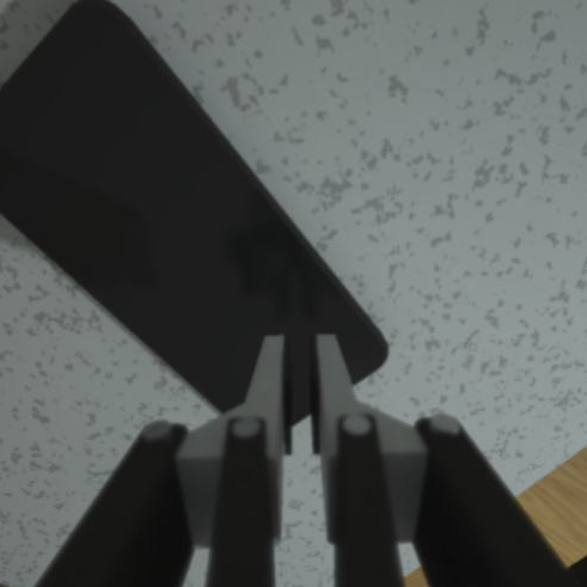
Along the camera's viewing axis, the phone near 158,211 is 11.9 centimeters out.
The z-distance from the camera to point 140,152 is 11.3 centimeters.
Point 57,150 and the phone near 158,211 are 3.2 centimeters apart.
